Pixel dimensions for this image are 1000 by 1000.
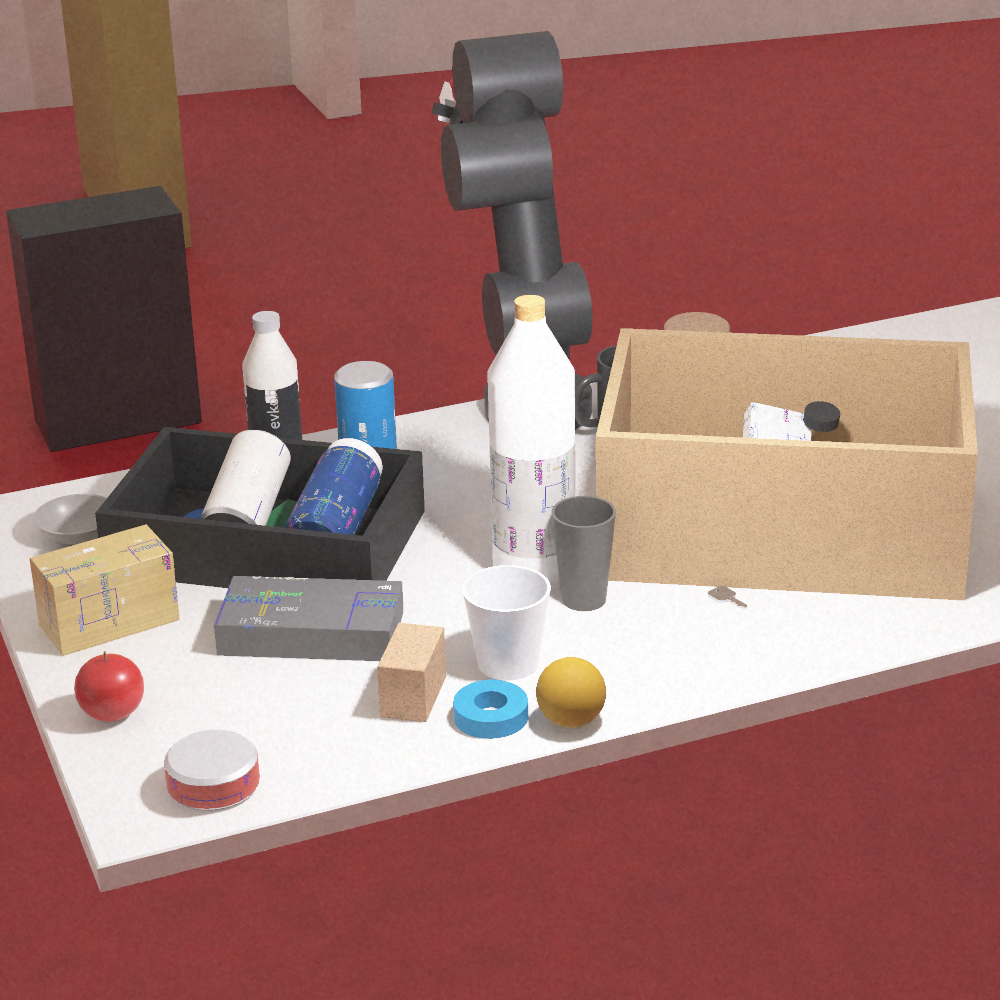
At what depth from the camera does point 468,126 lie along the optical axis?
2.572 m

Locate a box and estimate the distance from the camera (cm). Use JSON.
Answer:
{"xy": [308, 618], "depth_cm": 227.4}

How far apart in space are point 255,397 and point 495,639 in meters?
0.510

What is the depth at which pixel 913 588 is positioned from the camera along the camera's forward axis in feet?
7.697

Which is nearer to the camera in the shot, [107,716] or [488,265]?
[107,716]

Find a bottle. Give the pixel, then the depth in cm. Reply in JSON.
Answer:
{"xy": [271, 381], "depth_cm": 254.5}

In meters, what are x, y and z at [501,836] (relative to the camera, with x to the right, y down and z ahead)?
(0.002, 0.445, 3.021)

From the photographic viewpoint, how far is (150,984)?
2.782 meters

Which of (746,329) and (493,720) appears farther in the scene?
(746,329)

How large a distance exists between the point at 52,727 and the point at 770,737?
130.5 cm

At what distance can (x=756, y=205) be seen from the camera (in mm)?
4920

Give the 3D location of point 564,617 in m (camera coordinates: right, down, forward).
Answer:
(0.066, 0.120, 2.334)

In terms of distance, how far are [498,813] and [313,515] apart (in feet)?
2.749

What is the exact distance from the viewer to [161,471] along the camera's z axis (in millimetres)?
2537

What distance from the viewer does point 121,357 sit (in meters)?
3.963

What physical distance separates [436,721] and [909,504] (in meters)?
0.530

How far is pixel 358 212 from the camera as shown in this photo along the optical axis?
16.196ft

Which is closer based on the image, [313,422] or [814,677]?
[814,677]

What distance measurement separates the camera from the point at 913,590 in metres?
2.347
